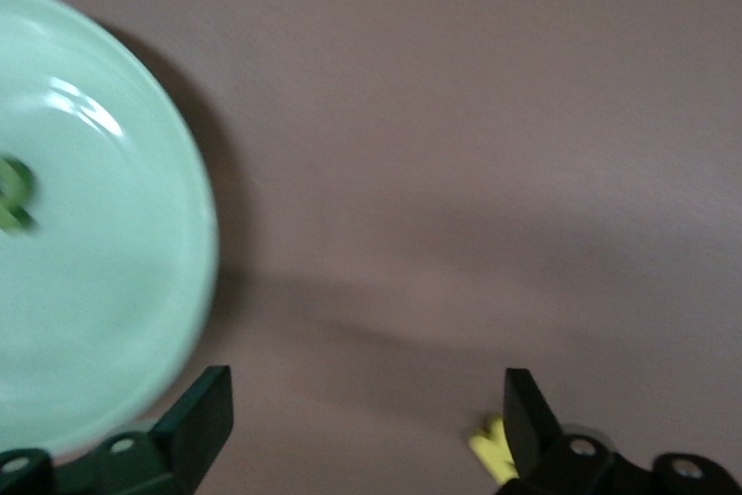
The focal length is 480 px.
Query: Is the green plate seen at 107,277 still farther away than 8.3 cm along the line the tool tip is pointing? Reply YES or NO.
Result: NO
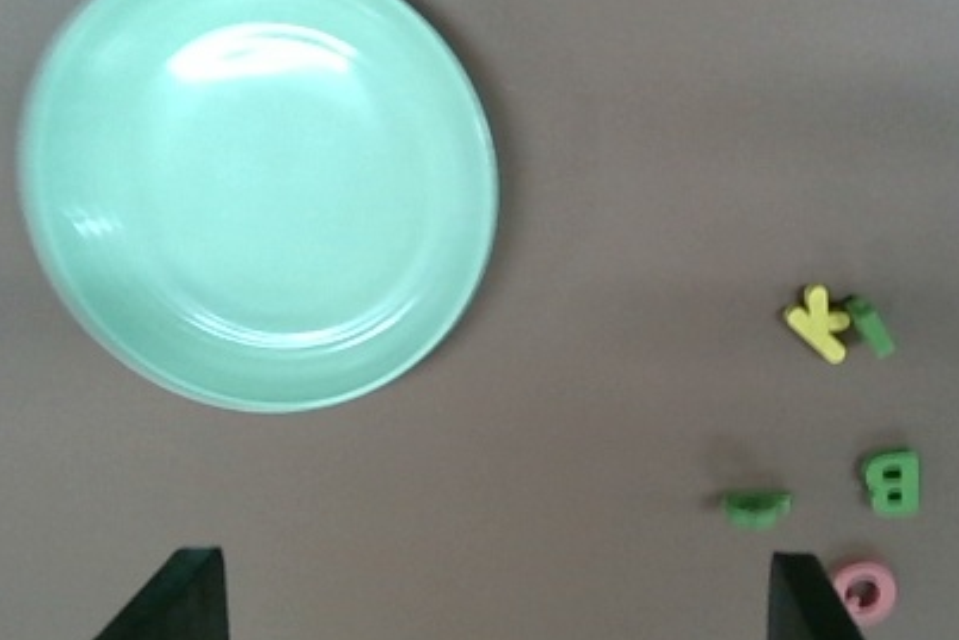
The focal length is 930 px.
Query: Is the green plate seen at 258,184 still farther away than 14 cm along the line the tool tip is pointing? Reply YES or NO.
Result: YES
